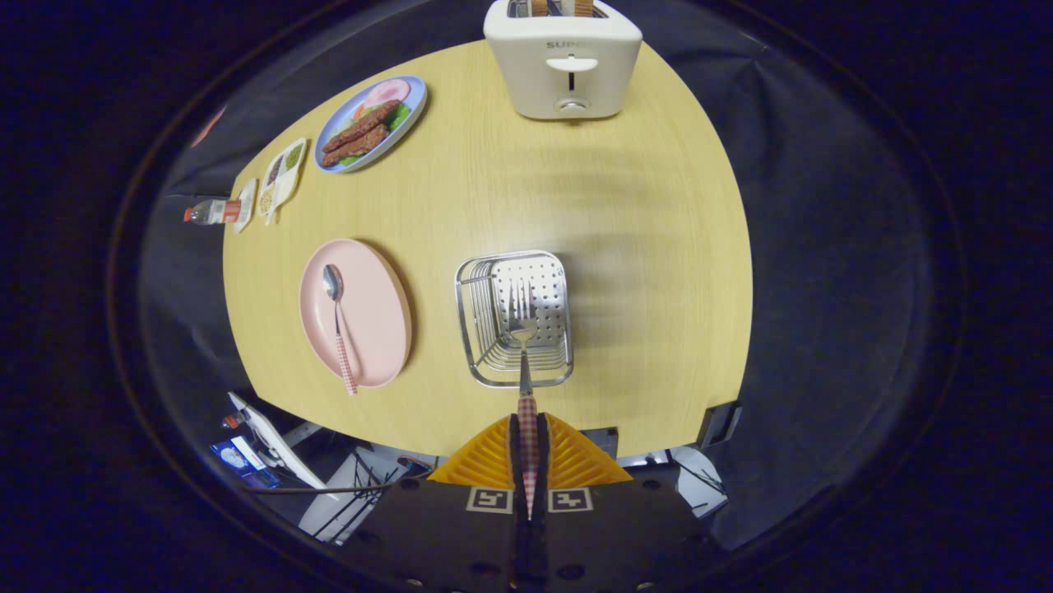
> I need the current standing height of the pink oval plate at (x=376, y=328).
about 2.1 centimetres
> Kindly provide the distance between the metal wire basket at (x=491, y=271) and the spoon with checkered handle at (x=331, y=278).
about 22.9 centimetres
